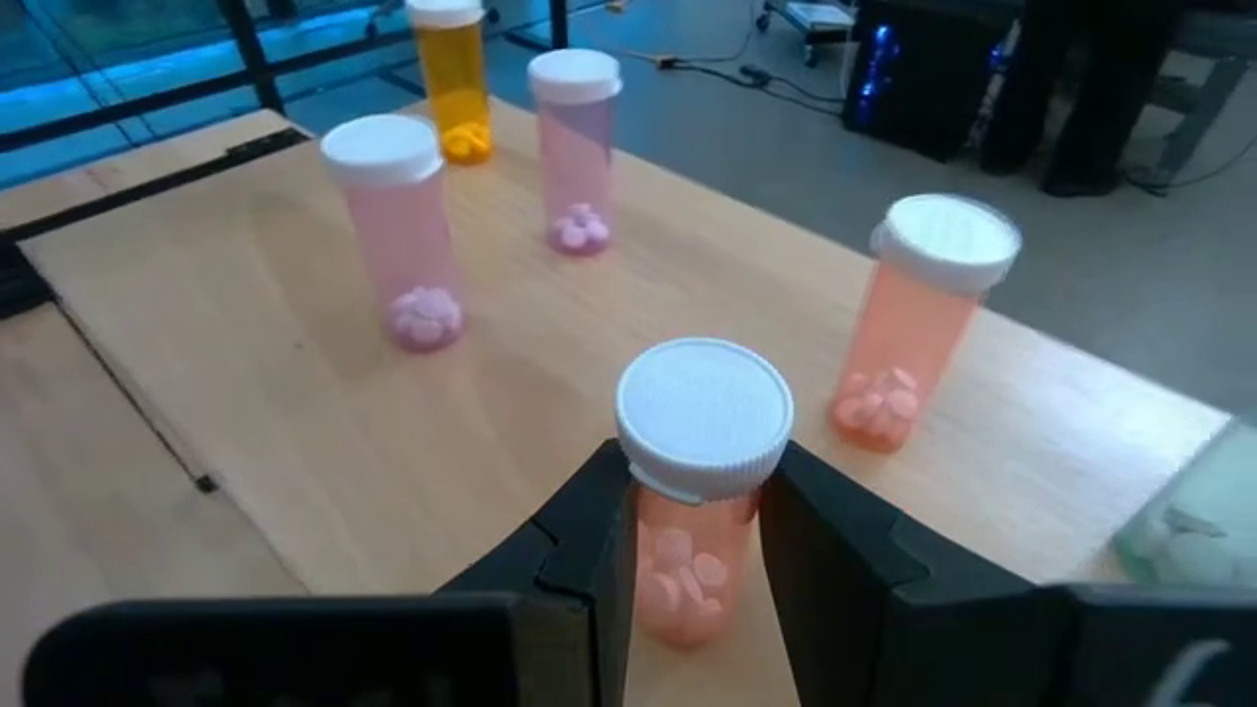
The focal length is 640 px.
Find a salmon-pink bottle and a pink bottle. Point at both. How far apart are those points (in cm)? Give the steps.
Salmon-pink bottle: pixel (704, 403), depth ≈ 9.1 cm
Pink bottle: pixel (382, 154), depth ≈ 14.8 cm
Difference in the image plane ≈ 8.8 cm
Depth difference = 14.8 − 9.1 = 5.7 cm
Distance = √(difference in the image plane² + depth difference²) = √(8.8² + 5.7²) = 10.5 cm
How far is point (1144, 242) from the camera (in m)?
2.047
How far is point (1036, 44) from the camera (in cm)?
205.4
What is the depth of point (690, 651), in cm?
12.6
